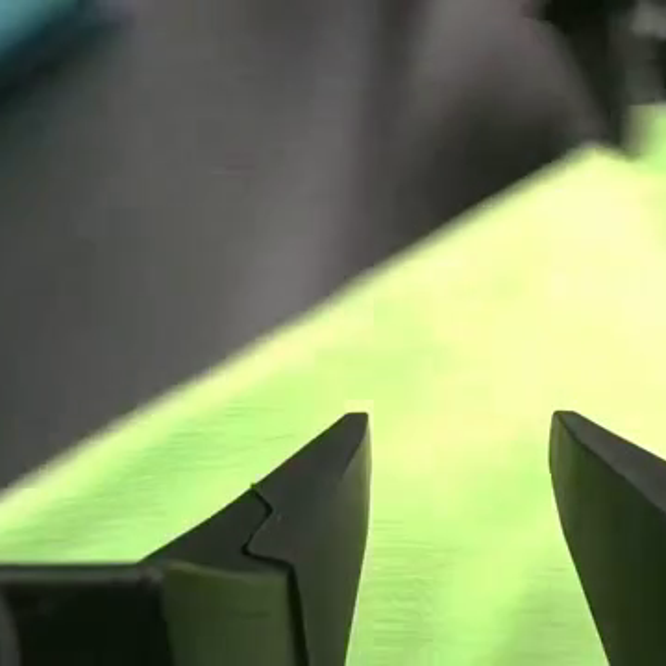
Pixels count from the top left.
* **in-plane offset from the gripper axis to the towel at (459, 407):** 0.2 inches right, 1.2 inches down
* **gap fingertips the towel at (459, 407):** 3.3 inches
